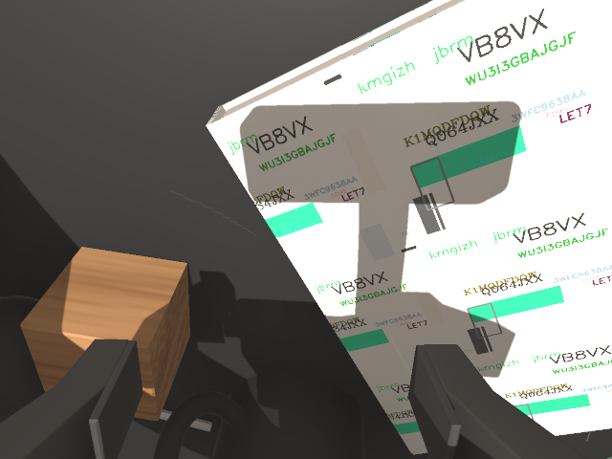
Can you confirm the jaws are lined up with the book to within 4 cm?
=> no
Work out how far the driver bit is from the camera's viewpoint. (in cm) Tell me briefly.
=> Somewhere near 26.3 cm.
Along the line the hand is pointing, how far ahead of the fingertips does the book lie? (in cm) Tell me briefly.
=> Approx. 4.0 cm.
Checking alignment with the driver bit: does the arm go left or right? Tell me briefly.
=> Hmm, left.
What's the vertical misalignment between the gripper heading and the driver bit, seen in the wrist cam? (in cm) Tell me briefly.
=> 12.9 cm down in the wrist view.
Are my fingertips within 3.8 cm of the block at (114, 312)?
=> no
